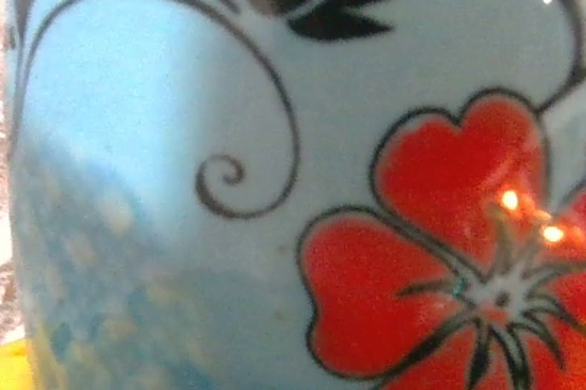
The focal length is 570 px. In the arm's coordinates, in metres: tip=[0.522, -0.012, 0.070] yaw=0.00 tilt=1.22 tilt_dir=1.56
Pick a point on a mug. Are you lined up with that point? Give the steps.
Mug: at (356, 162)
Where the gripper would land if lowered vertically: (327, 364)
Offset right in the image ≈ 0.002 m
Offset up in the image ≈ -0.007 m, after correcting for the viewing angle (in raw pixels, the point is above the landing spot)
Image right, in the arm's axes = (cos(yaw), sin(yaw)) = (cos(0.00), sin(0.00)) = (1.000, 0.000)
Image up, in the arm's axes = (-sin(yaw), cos(yaw)) = (0.000, 1.000)
Move = offset right · image right + offset up · image up = 0.002 · (1.000, 0.000) + (-0.007) · (0.000, 1.000) = (0.002, -0.007) m
Target = tip + move = (0.522, -0.012) + (0.002, -0.007) = (0.524, -0.019) m
Length of the move = √(0.002² + (-0.007)²) = 0.007 m
Lined up (within 0.02 m)? 0.007 < 0.02, so yes
